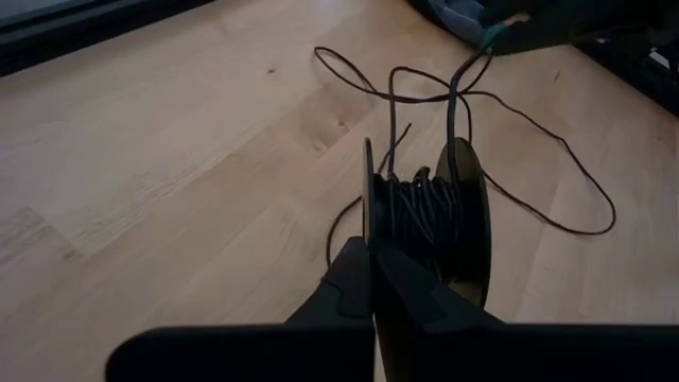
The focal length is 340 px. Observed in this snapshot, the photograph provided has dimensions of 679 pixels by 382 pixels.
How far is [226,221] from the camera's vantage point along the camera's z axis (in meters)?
0.204

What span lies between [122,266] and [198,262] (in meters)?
0.037

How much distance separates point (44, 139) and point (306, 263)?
0.547 feet

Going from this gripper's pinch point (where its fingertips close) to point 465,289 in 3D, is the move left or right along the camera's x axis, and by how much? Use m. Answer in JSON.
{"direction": "right", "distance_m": 0.034}

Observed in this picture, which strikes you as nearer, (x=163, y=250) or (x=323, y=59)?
(x=163, y=250)

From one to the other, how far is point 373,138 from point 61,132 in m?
0.206

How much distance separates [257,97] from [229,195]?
0.089 m

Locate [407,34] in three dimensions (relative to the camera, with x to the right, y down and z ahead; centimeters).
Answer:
(7.2, -17.3, 37.2)

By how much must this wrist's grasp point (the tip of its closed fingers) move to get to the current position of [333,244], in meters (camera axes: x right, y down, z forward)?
(-0.015, 0.013, 0.108)

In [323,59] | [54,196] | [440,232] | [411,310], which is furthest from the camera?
[323,59]

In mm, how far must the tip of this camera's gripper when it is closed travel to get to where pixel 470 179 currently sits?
48

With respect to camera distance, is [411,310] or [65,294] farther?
[65,294]

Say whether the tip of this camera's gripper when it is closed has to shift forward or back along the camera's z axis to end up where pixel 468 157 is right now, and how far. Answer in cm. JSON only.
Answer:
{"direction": "forward", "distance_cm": 2.2}

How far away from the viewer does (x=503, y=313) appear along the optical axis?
23.1 centimetres

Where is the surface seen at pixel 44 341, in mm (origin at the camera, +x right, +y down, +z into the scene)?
(-132, 65, 150)

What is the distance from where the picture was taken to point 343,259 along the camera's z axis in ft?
0.285

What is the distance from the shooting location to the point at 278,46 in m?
0.298

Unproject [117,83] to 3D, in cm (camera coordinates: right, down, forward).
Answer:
(-15.1, -7.4, 22.9)

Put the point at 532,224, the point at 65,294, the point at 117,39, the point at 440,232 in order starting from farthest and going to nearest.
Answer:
1. the point at 532,224
2. the point at 117,39
3. the point at 65,294
4. the point at 440,232

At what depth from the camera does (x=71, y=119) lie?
20.6cm

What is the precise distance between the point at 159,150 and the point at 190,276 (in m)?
0.085

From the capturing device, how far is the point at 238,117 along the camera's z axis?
246 mm

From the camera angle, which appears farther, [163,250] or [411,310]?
[163,250]

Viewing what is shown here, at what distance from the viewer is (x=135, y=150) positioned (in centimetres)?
20.9

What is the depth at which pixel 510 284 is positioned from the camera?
24.5 cm

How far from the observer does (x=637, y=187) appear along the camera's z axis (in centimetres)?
36.0

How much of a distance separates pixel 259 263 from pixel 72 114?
148mm
